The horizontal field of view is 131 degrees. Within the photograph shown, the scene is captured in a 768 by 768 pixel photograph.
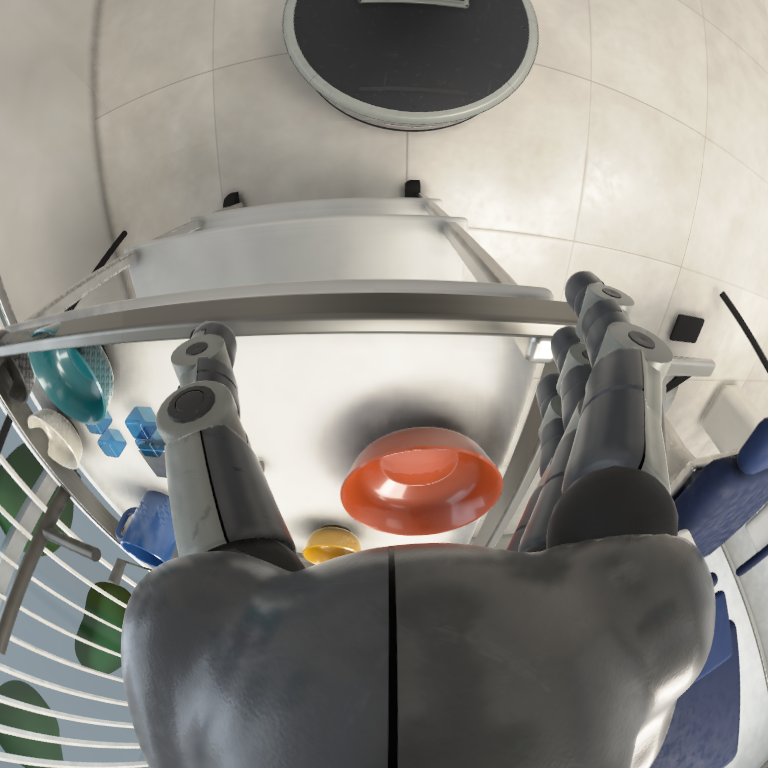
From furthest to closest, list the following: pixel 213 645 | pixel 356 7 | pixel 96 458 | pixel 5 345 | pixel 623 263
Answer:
pixel 623 263, pixel 356 7, pixel 96 458, pixel 5 345, pixel 213 645

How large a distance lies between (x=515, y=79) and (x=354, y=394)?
808 mm

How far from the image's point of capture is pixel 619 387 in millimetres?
63

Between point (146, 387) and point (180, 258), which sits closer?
point (146, 387)

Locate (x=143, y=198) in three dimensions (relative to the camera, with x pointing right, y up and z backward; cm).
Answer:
(-86.8, 66.9, -86.3)

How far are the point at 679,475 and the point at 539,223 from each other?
989 mm

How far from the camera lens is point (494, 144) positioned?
2.642ft

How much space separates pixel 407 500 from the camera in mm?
354

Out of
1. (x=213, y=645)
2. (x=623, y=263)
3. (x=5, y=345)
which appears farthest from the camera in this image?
(x=623, y=263)

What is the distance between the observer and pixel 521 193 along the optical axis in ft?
2.94

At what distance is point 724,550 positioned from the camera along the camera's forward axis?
1.66m

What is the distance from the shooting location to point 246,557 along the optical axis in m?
0.05

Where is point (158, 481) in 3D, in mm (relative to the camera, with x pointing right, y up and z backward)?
(-316, -136, -383)

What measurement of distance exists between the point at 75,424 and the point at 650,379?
55.8 centimetres

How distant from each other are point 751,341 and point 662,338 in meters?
0.49

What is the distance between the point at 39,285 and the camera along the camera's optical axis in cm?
61.7

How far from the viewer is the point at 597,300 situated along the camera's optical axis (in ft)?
0.35

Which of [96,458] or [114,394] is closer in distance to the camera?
[114,394]

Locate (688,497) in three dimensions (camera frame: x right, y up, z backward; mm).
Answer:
(878, -327, -646)

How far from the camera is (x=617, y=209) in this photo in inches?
34.77

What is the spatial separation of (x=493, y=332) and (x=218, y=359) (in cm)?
14.6

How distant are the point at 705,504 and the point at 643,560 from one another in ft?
3.49

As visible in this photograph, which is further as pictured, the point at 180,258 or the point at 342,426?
the point at 180,258
